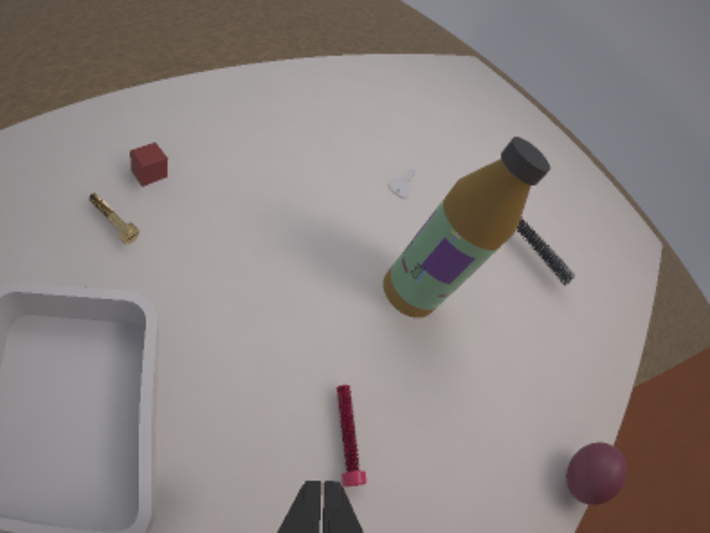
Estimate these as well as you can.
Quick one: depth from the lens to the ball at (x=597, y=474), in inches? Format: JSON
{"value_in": 10.1}

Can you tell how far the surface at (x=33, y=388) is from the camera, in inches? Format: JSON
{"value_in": 7.2}

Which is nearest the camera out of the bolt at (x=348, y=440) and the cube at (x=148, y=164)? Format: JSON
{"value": "bolt"}

